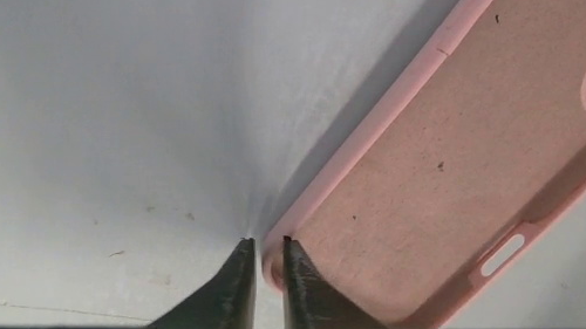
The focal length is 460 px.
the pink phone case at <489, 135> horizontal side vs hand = Right
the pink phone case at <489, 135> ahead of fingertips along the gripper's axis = 1.0 inches
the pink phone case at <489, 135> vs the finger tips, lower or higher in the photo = Higher
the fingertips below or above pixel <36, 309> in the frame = Above
